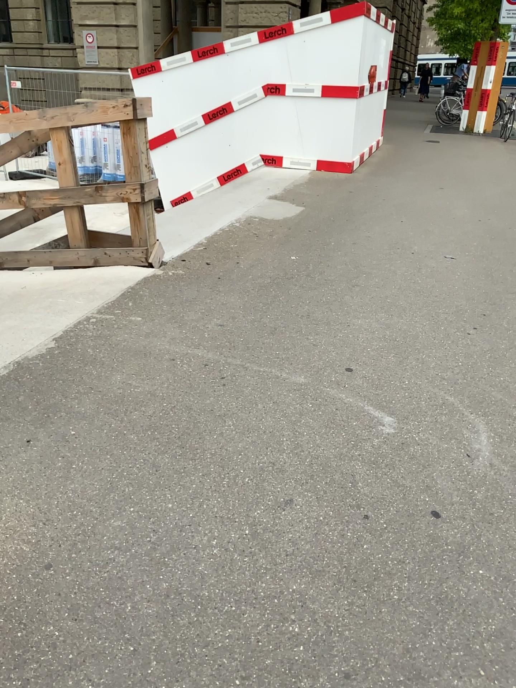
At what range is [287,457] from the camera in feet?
7.21

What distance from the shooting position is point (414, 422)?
2.44 m

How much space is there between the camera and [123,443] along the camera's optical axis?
2227mm

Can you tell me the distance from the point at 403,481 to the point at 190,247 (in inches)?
114

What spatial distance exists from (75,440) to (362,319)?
1852mm

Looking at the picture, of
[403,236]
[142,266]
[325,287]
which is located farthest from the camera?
[403,236]

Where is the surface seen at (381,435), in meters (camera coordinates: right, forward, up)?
(0.50, 2.35, -0.38)

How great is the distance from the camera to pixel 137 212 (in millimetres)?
4023

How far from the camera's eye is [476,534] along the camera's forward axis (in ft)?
6.14

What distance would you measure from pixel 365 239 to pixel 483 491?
10.3 feet

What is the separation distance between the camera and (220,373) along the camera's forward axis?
275 centimetres

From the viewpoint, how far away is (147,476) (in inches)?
81.3

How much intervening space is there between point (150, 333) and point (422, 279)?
204 cm

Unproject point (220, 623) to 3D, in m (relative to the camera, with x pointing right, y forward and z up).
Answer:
(-0.10, 1.53, -0.76)

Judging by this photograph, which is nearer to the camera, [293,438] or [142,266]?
[293,438]

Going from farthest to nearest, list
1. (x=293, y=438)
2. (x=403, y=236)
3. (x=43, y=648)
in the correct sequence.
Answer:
(x=403, y=236)
(x=293, y=438)
(x=43, y=648)

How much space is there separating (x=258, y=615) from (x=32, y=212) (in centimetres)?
362

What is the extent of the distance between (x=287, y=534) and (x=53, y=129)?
3262mm

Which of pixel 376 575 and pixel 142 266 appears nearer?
pixel 376 575

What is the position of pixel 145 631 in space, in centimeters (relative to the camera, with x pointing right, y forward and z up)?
(-30, 150, -76)

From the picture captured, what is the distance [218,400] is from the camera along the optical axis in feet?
8.33

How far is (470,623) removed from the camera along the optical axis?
5.15 feet
